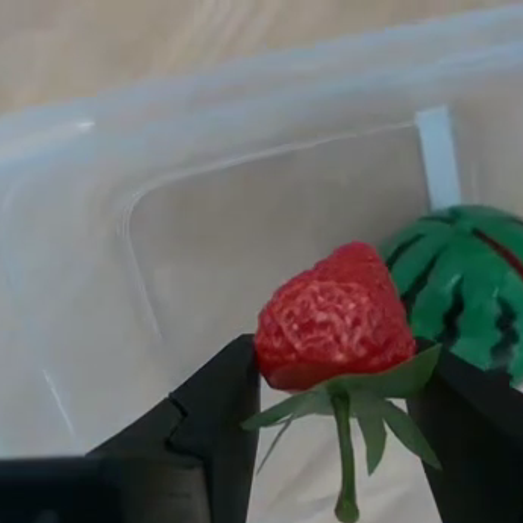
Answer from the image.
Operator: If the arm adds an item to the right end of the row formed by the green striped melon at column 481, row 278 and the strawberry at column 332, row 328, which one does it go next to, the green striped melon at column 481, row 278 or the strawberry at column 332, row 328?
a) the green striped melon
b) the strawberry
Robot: a
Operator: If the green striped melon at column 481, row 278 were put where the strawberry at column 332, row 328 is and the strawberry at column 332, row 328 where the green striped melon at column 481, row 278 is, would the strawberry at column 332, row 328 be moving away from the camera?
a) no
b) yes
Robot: b
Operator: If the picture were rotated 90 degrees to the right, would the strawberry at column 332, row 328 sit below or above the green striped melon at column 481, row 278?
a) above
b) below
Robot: a
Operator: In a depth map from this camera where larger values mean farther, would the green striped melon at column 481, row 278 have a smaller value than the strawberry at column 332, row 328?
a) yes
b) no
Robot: b
